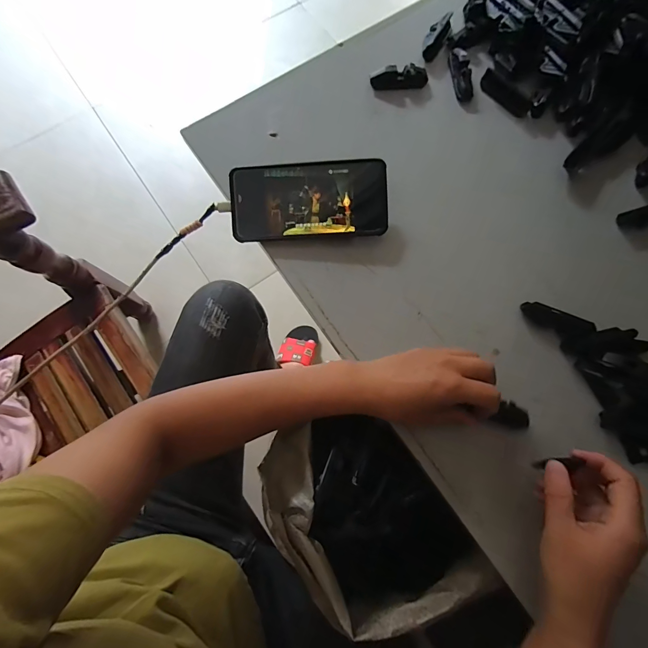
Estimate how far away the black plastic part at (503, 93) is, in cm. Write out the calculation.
Edges: (482, 76), (528, 113)
Physical size across the line of sight ~ 7.4 cm
Size in pixels = sqrt((528 - 482)**2 + (113 - 76)**2) = 59 px
Focal length ~ 350 px
Distance = focal length * physical size / size in pixels = 350 * 7.4 / 59 = 43.9 cm
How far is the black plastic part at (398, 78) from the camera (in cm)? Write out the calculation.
Edges: (369, 78), (427, 75)
Physical size across the line of sight ~ 7.3 cm
Size in pixels = sqrt((427 - 369)**2 + (78 - 75)**2) = 58 px
Distance = focal length * physical size / size in pixels = 350 * 7.3 / 58 = 44.1 cm
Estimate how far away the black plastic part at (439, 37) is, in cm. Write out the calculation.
Edges: (451, 11), (426, 62)
Physical size across the line of sight ~ 7.4 cm
Size in pixels = sqrt((451 - 426)**2 + (62 - 11)**2) = 57 px
Distance = focal length * physical size / size in pixels = 350 * 7.4 / 57 = 45.4 cm
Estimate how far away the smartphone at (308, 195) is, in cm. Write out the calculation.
Edges: (230, 205), (387, 196)
Physical size across the line of sight ~ 17.0 cm
Size in pixels = sqrt((387 - 230)**2 + (205 - 196)**2) = 157 px
Distance = focal length * physical size / size in pixels = 350 * 17.0 / 157 = 37.9 cm
